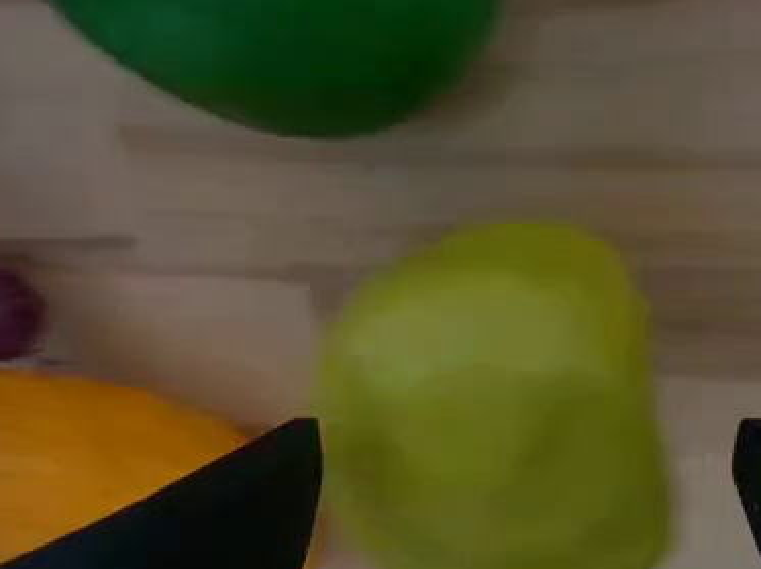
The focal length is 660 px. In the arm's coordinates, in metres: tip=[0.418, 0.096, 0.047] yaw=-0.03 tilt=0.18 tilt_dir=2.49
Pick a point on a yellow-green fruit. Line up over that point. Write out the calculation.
Yellow-green fruit: pixel (494, 412)
Spot straight below the gripper: (538, 451)
Offset right in the image ≈ -0.007 m
Offset up in the image ≈ 0.007 m
Image right, in the arm's axes = (cos(yaw), sin(yaw)) = (cos(-0.03), sin(-0.03)) = (1.000, -0.030)
Image up, in the arm's axes = (-sin(yaw), cos(yaw)) = (0.030, 1.000)
Move = offset right · image right + offset up · image up = -0.007 · (1.000, -0.030) + 0.007 · (0.030, 1.000) = (-0.007, 0.007) m
Goal = tip + move = (0.418, 0.096) + (-0.007, 0.007) = (0.411, 0.103) m
Length of the move = √((-0.007)² + 0.007²) = 0.010 m
Lined up to begin with (within 0.02 m)? 0.010 < 0.02, so yes
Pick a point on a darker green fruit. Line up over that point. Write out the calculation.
Darker green fruit: pixel (280, 37)
Spot straight below the gripper: (538, 451)
Offset right in the image ≈ -0.040 m
Offset up in the image ≈ 0.065 m
Image right, in the arm's axes = (cos(yaw), sin(yaw)) = (cos(-0.03), sin(-0.03)) = (1.000, -0.030)
Image up, in the arm's axes = (-sin(yaw), cos(yaw)) = (0.030, 1.000)
Move = offset right · image right + offset up · image up = -0.040 · (1.000, -0.030) + 0.065 · (0.030, 1.000) = (-0.038, 0.066) m
Goal = tip + move = (0.418, 0.096) + (-0.038, 0.066) = (0.380, 0.162) m
Length of the move = √((-0.038)² + 0.066²) = 0.076 m
Lined up to begin with (within 0.02 m)? 0.076 ≥ 0.02, so no
